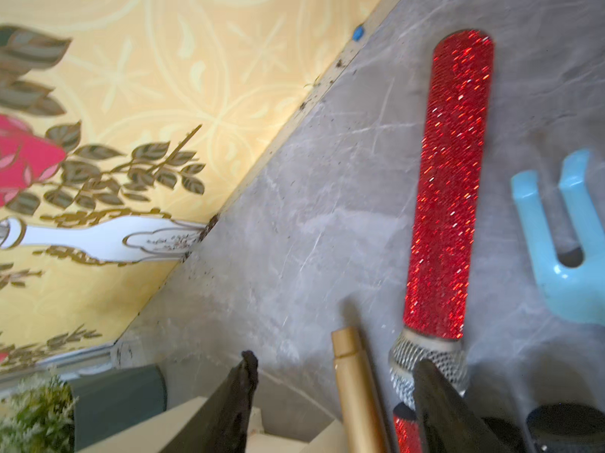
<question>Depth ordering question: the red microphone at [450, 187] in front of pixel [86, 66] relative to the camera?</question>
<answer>Yep.</answer>
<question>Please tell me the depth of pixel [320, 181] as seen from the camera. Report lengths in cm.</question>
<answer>26.9 centimeters.</answer>
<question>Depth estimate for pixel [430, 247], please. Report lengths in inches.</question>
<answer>6.2 inches.</answer>
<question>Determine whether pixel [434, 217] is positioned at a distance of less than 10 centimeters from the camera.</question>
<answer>Nope.</answer>
